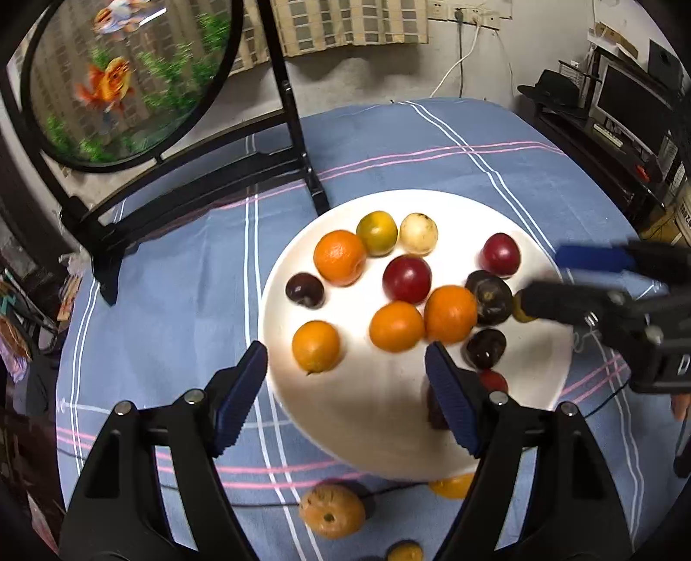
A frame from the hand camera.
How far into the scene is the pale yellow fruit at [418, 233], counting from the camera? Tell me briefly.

Roughly 22.3 centimetres from the viewpoint.

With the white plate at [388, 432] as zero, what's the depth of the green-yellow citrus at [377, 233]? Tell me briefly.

Roughly 6.7 centimetres farther from the camera.

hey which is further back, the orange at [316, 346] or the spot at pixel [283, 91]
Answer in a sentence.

The farther one is the spot at pixel [283, 91].

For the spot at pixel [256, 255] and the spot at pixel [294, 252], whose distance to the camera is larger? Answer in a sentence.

My answer is the spot at pixel [256, 255].

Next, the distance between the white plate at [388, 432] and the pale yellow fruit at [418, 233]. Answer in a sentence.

It's about 16.3 centimetres.

